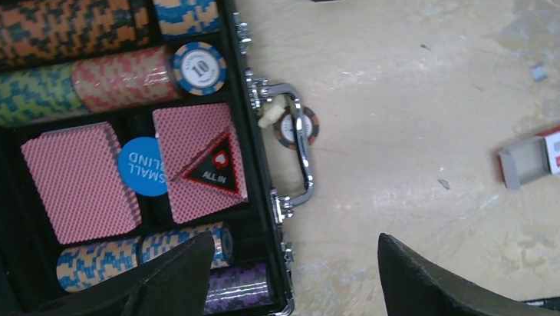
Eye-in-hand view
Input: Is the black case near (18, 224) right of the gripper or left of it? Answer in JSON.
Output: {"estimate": "left"}
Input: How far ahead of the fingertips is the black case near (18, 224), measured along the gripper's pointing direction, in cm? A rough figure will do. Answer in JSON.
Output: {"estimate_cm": 7}
